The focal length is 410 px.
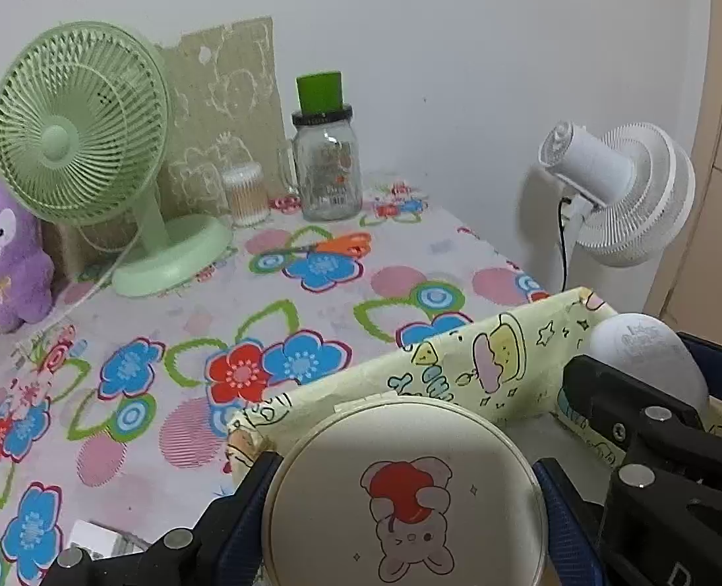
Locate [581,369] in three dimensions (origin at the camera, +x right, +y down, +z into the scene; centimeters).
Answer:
(6.8, 2.2, 11.0)

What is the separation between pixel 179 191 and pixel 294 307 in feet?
1.060

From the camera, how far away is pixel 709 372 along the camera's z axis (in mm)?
102

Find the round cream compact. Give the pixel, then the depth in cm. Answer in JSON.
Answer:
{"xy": [405, 542], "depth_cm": 8.2}

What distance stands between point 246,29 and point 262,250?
322 millimetres

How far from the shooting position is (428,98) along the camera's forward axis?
0.604m

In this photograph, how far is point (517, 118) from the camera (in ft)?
2.190

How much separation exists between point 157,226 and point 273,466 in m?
0.447

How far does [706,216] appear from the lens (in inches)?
31.57

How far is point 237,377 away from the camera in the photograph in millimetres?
308

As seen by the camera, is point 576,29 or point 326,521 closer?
point 326,521

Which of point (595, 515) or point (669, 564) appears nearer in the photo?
point (669, 564)

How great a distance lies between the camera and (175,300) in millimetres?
412

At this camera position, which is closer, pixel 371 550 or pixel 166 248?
pixel 371 550

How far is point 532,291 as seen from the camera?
0.361 meters

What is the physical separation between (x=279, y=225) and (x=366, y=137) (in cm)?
21.1

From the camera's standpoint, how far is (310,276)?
0.412 metres

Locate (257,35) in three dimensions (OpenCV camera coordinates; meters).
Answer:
(-0.152, -0.364, 0.471)
